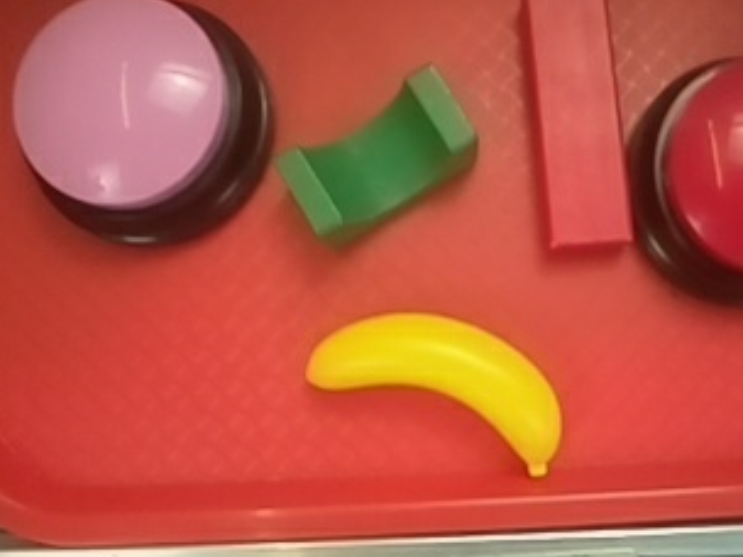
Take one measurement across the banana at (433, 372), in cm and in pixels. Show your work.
True size ≈ 8.0 cm
Edge pixels: (336, 332), (560, 425)
Size in pixels = sqrt((560 - 336)^2 + (425 - 332)^2) = 243 px
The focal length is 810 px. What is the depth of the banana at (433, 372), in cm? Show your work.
Depth = focal length * true size / size in pixels = 810 * 8.0 / 243 = 26.7 cm
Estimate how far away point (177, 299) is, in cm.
28.3
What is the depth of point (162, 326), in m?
0.28
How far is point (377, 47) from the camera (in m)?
0.29
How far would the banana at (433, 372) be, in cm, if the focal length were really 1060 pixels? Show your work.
Depth = focal length * true size / size in pixels = 1060 * 8.0 / 243 = 34.9 cm
